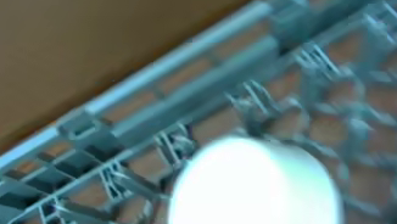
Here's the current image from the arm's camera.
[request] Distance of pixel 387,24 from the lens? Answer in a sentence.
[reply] I'd estimate 36.4 centimeters.
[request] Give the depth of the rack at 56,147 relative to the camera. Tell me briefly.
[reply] Roughly 33.0 centimeters.
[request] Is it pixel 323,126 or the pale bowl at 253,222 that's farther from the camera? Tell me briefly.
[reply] pixel 323,126
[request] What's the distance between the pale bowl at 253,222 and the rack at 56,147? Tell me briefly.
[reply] Straight line: 17.9 centimeters.
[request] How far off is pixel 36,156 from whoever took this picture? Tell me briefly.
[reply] Roughly 32.0 centimeters.
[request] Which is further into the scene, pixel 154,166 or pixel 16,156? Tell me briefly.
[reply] Pixel 154,166, I'd say.
